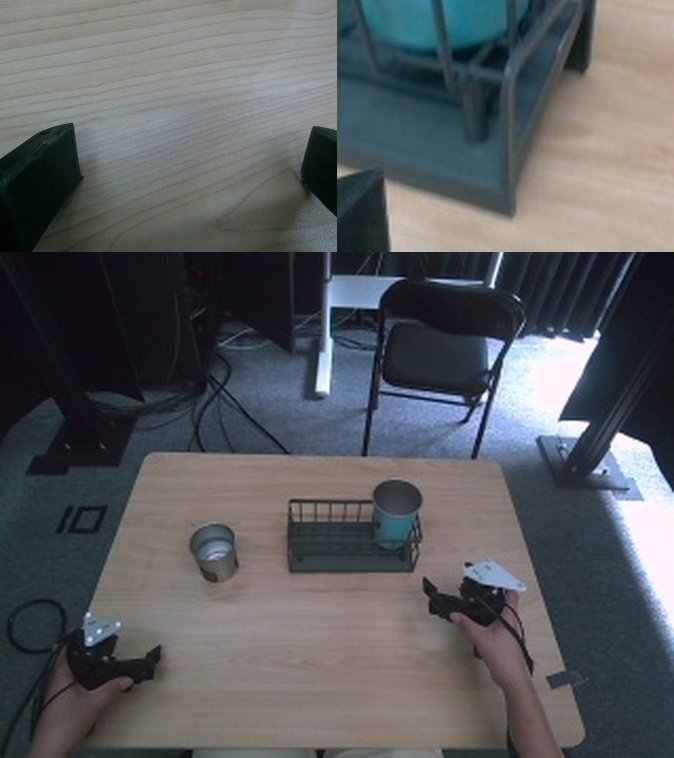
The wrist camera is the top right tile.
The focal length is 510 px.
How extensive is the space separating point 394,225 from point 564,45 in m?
0.092

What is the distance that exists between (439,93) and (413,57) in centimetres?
2.5

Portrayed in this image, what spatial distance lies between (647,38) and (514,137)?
0.123m

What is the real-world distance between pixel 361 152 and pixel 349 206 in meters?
0.117

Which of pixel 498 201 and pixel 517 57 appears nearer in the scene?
pixel 517 57

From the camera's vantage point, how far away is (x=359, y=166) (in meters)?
0.198

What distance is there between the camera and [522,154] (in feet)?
0.602

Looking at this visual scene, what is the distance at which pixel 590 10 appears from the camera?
0.222 m

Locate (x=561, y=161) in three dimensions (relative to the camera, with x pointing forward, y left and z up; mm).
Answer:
(199, -22, -14)

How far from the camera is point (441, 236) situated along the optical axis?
175 mm

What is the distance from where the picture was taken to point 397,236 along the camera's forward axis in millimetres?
176

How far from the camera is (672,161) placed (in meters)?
0.195

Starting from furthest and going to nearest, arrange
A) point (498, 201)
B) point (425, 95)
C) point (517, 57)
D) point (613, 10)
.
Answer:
point (613, 10), point (425, 95), point (498, 201), point (517, 57)

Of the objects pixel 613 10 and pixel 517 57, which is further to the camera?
pixel 613 10

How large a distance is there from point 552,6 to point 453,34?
0.110 feet

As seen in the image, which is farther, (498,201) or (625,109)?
(625,109)

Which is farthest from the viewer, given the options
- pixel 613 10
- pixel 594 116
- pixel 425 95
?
pixel 613 10

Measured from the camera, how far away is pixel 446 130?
0.615 feet

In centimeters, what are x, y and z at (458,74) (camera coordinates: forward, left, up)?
(16.6, 1.5, 1.6)

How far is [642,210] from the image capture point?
0.178 metres

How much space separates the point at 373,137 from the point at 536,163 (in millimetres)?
61

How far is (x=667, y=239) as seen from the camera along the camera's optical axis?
168mm

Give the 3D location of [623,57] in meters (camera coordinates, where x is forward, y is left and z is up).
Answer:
(0.251, -0.058, 0.033)
